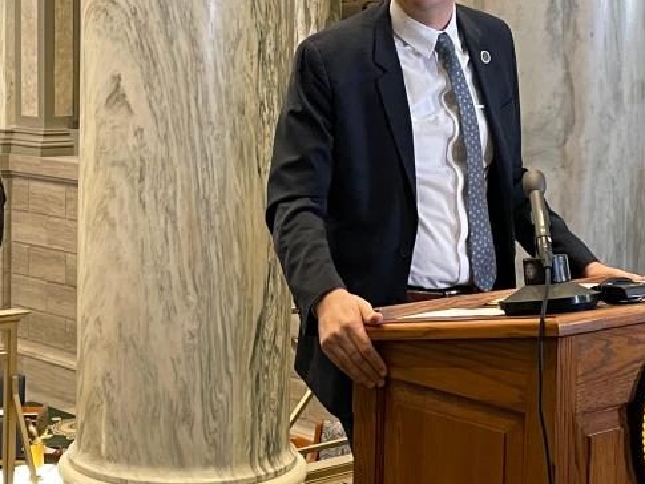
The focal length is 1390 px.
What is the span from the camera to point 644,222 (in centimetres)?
359

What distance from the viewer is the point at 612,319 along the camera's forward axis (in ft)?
7.13

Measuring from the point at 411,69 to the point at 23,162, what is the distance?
917 cm

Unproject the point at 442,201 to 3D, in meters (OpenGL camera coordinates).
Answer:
(0.24, 0.08, -2.83)

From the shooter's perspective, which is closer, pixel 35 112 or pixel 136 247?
pixel 136 247

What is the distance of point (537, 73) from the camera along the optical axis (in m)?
3.50

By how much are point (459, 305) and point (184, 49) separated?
6.94ft

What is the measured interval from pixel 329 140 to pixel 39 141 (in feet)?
29.6

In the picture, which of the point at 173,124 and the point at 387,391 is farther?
the point at 173,124

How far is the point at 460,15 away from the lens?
2928mm

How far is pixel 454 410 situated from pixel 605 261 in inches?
54.0

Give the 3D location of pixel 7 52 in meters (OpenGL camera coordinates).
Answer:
(-2.70, 1.62, -11.74)

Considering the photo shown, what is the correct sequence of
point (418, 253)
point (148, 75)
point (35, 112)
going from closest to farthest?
point (418, 253) < point (148, 75) < point (35, 112)

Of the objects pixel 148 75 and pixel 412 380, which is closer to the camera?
pixel 412 380

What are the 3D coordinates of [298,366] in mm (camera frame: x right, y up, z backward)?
(-50, -252, -2858)

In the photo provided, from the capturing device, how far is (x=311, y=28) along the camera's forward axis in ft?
29.3

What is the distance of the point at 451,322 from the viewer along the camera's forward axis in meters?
2.25

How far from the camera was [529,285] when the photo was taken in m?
2.30

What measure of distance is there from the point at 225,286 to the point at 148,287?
25cm

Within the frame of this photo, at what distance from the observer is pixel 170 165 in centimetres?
442

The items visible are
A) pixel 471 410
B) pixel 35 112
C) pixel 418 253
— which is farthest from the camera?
pixel 35 112

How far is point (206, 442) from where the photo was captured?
4556 millimetres

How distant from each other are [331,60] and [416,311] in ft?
1.96
